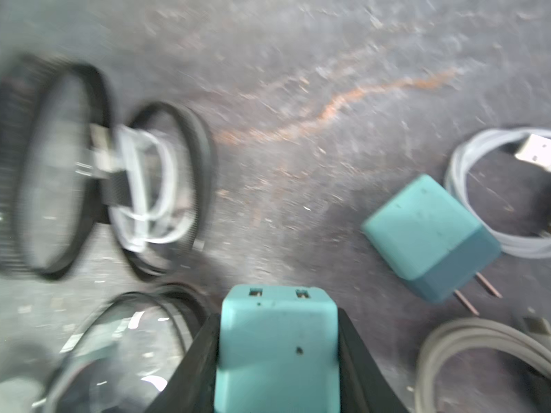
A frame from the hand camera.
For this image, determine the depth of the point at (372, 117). It's roughly 15.2 centimeters from the lens.
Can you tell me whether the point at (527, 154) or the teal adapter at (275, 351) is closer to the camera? Going with the teal adapter at (275, 351).
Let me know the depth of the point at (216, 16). The depth is 18.9 centimeters.
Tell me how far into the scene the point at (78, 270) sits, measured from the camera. Depth: 17.9 centimeters.
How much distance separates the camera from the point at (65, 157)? About 19.9 centimeters from the camera.
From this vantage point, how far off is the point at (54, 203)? The point at (54, 203) sits about 19.4 centimeters away.
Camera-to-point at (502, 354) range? I'd estimate 12.1 centimeters.
